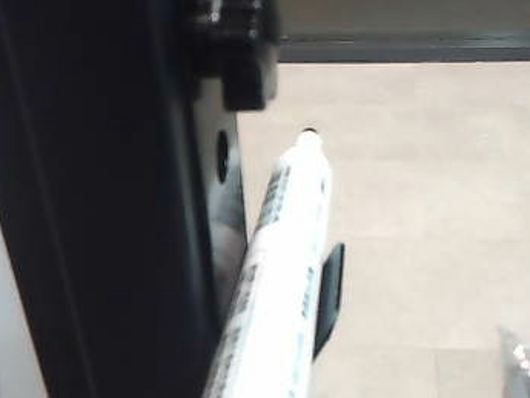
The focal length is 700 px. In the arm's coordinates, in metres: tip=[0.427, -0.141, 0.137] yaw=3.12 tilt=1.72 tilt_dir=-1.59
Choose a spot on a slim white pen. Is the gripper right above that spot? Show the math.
Slim white pen: pixel (266, 331)
Spot straight below the gripper: (249, 395)
Offset right in the image ≈ 0.002 m
Offset up in the image ≈ 0.012 m
Image right, in the arm's axes = (cos(yaw), sin(yaw)) = (cos(3.12), sin(3.12)) = (-1.000, 0.022)
Image up, in the arm's axes = (-sin(yaw), cos(yaw)) = (-0.022, -1.000)
Move = offset right * image right + offset up * image up = 0.002 * (-1.000, 0.022) + 0.012 * (-0.022, -1.000) = (-0.002, -0.012) m
Target = tip + move = (0.427, -0.141) + (-0.002, -0.012) = (0.425, -0.153) m
Length of the move = sqrt((-0.002)^2 + (-0.012)^2) = 0.012 m
Lined up (within 0.02 m)? 0.012 < 0.02, so yes
